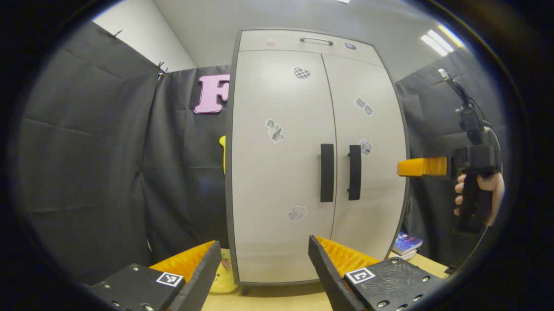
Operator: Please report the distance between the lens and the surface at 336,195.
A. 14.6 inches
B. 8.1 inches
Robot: A.
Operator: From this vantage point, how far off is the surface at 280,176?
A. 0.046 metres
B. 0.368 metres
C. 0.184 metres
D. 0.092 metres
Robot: B.
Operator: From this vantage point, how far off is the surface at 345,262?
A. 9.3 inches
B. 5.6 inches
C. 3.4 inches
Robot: C.
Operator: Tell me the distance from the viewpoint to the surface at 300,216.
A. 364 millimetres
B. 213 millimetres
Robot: A.
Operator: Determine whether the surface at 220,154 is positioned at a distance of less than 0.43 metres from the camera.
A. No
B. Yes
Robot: A.
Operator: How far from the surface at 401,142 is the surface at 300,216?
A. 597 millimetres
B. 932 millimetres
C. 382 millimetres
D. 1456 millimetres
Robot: C.
